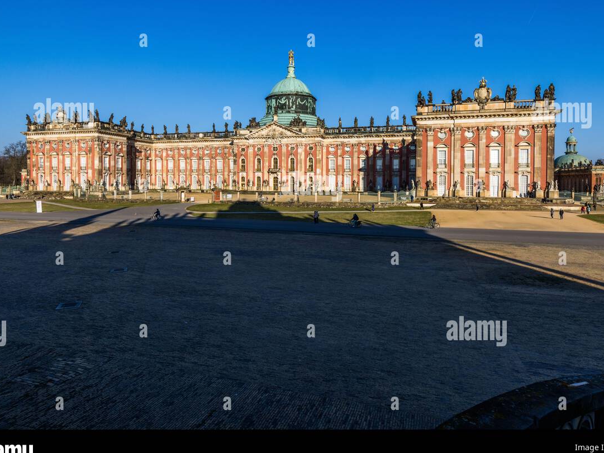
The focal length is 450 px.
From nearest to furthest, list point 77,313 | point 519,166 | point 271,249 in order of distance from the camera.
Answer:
point 77,313 < point 271,249 < point 519,166

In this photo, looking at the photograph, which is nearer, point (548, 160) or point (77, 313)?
point (77, 313)

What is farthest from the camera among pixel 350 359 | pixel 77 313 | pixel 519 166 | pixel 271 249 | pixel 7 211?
pixel 519 166

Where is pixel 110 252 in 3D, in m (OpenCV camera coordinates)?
(-9.36, 1.28, 22.11)

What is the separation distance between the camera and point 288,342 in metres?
9.88

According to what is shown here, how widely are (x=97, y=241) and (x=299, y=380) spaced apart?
71.5 ft

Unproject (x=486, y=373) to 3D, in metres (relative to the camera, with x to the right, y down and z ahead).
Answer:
(3.38, 2.69, 8.16)

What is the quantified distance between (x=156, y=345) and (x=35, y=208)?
5565cm

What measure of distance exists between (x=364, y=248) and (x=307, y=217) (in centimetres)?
2051

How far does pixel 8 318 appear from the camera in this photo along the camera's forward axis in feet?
37.9

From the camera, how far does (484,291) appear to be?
14.2 metres

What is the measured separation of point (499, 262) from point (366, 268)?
6137 mm

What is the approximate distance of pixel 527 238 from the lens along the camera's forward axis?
1109 inches

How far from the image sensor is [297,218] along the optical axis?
142 ft

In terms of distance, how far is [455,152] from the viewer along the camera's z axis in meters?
62.6

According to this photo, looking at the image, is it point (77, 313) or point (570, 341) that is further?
point (77, 313)

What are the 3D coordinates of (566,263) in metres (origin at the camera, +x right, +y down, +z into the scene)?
(11.62, 1.62, 19.37)

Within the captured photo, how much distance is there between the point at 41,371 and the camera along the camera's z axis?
8.35 metres

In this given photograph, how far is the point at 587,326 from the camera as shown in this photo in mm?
10703

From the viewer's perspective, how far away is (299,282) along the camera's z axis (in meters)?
15.8

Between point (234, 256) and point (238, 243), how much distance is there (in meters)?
4.46

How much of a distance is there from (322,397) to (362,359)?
6.21 feet

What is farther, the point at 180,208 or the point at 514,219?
the point at 180,208
